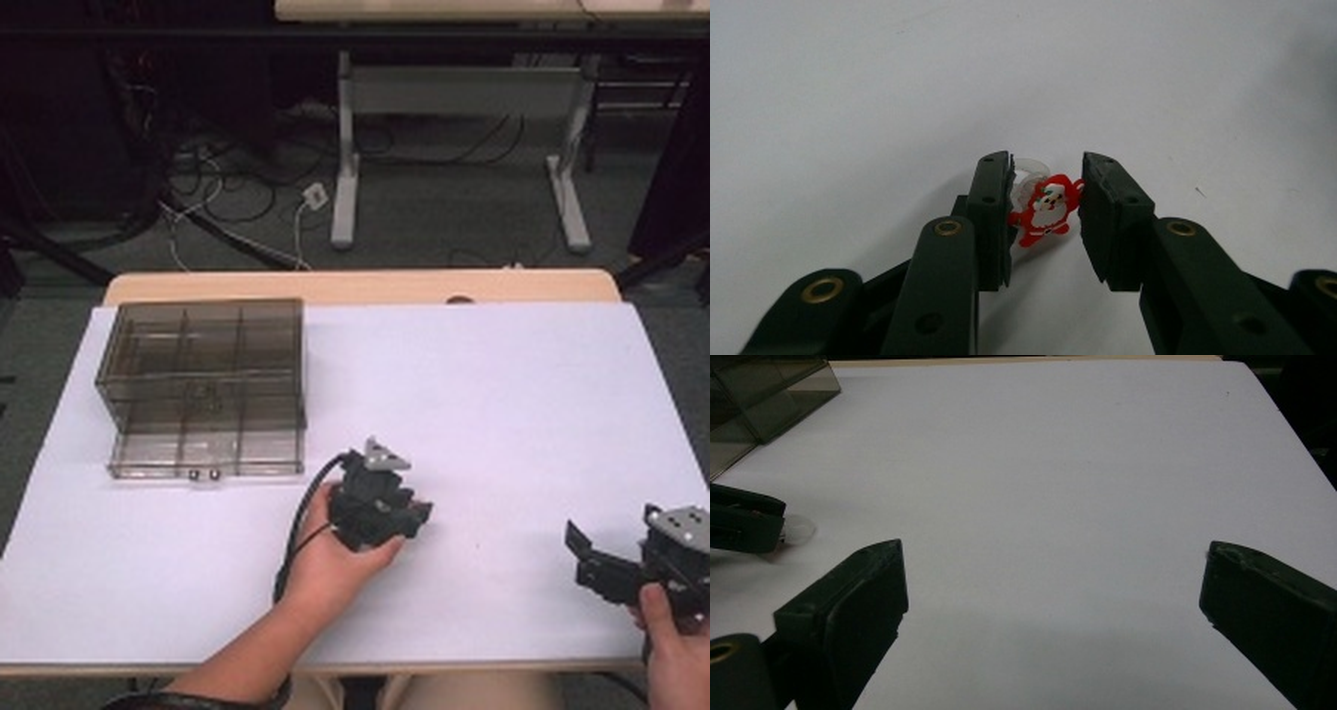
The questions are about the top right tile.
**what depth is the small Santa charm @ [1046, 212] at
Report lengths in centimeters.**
9.3

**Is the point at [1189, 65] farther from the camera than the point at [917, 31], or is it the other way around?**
point at [1189, 65]

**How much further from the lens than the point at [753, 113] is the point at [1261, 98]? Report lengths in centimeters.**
6.9

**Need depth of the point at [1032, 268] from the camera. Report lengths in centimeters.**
10.3

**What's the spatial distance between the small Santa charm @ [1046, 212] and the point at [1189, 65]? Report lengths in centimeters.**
13.1

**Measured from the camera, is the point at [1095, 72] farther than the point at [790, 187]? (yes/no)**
yes

